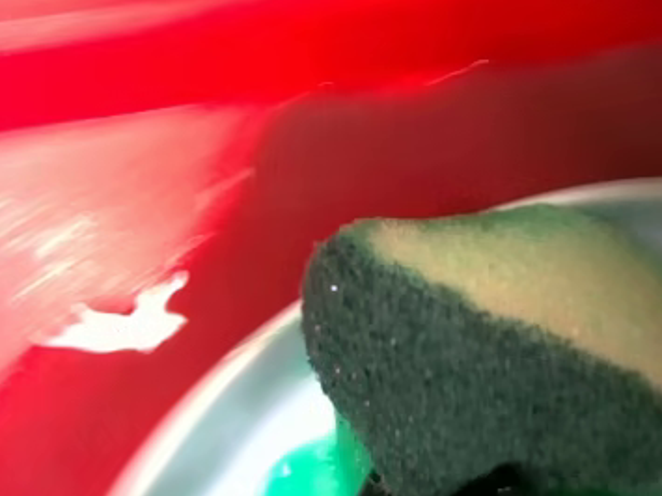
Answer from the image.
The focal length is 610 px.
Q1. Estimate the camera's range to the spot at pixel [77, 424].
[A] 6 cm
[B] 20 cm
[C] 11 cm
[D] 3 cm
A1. C

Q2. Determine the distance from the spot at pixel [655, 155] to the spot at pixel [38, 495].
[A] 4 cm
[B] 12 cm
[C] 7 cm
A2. B

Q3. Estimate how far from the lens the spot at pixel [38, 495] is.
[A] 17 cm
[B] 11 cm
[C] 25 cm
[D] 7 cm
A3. B

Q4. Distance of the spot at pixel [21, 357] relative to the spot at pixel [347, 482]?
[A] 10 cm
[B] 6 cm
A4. B

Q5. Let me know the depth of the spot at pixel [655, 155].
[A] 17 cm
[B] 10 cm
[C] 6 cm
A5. B

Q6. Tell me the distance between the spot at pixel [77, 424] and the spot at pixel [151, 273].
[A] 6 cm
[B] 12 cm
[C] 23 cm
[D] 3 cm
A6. D

